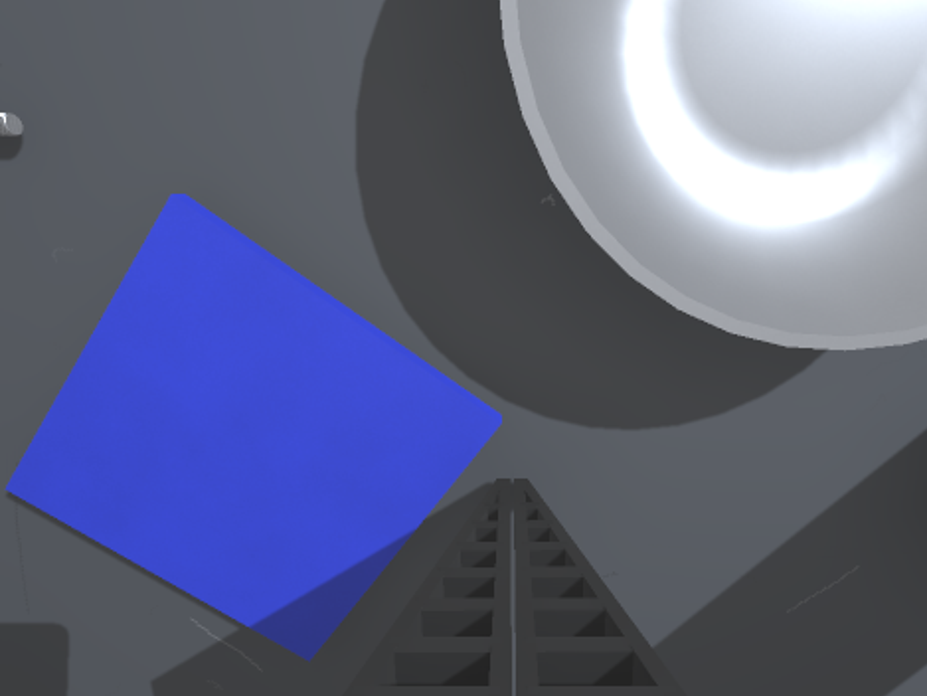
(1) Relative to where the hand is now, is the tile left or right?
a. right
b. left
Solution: b
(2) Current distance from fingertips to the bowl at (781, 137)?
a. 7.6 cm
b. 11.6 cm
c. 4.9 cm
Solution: b
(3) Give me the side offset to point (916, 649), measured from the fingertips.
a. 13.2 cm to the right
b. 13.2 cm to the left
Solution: a
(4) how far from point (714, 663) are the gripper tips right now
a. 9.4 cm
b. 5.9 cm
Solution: a
